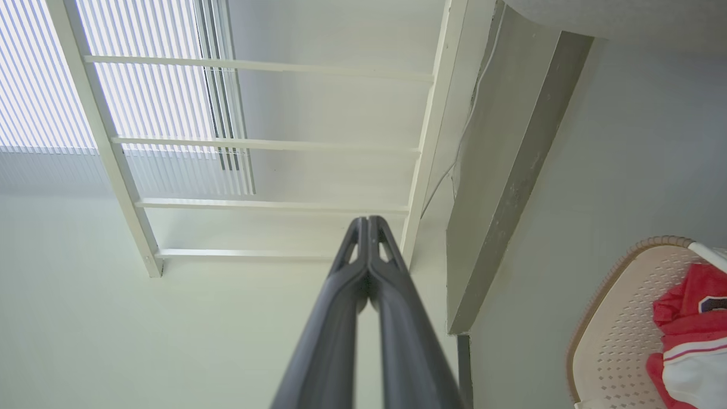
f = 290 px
Between the surface at x=530, y=149 and the surface at x=177, y=353, the one lying at greater depth is the surface at x=177, y=353.
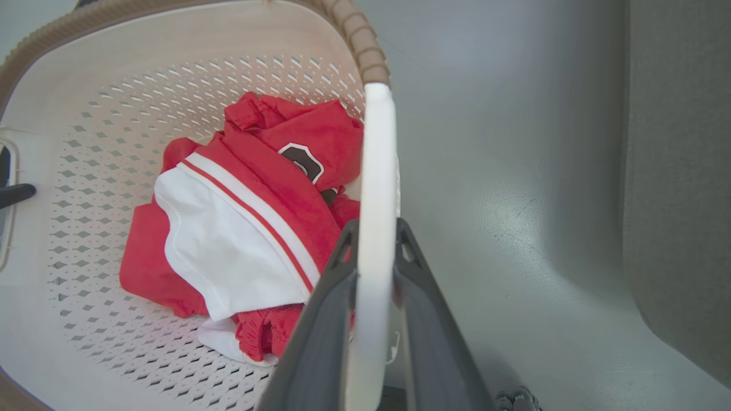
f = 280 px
Between the surface at x=515, y=112 and the surface at x=301, y=178, the one lying at greater depth is the surface at x=515, y=112.
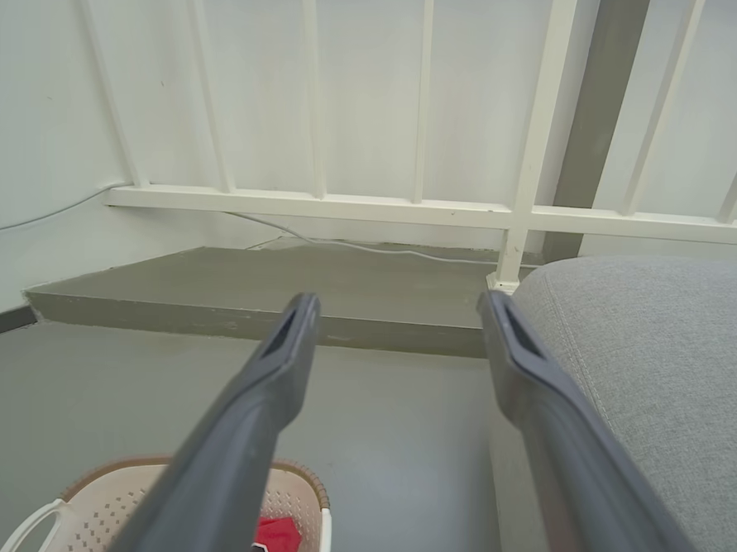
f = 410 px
Between the surface at x=89, y=262 and the surface at x=41, y=16, the one lying at greater depth is the surface at x=89, y=262.
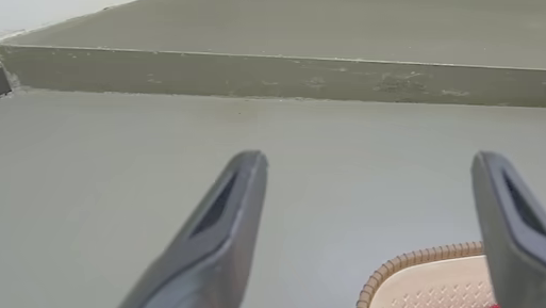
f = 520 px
Between the surface at x=118, y=245 and the surface at x=374, y=9, the one lying at greater depth is the surface at x=374, y=9.
